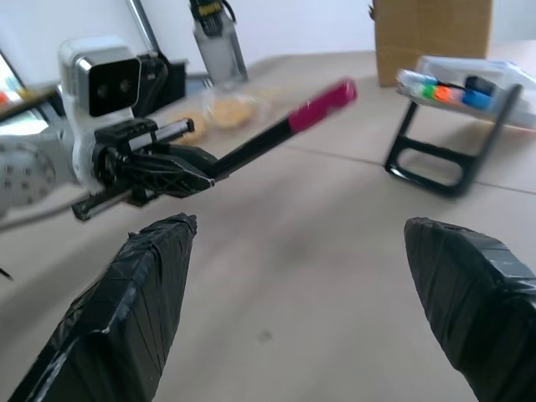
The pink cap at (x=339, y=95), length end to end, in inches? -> 1.6 in.
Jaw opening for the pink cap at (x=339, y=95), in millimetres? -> 11 mm.
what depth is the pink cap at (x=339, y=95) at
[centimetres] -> 17.7 cm.
